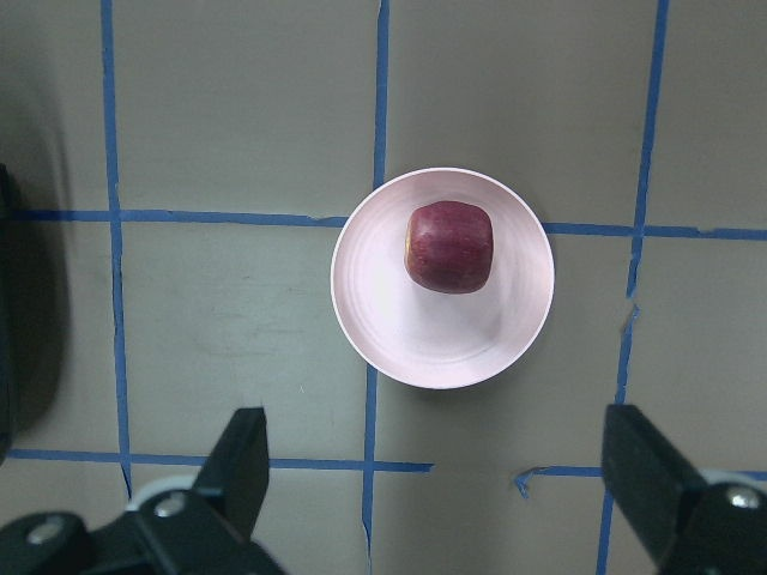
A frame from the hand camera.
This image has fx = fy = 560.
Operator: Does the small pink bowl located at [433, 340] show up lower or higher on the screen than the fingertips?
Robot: The small pink bowl located at [433, 340] is higher in the picture.
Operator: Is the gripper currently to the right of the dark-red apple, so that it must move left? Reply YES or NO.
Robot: NO.
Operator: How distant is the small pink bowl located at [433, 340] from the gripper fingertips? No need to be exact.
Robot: 14 inches.
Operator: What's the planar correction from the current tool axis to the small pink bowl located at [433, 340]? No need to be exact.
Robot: Right 1 inch, down 3 inches.
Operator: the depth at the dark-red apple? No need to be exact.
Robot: 17 inches.
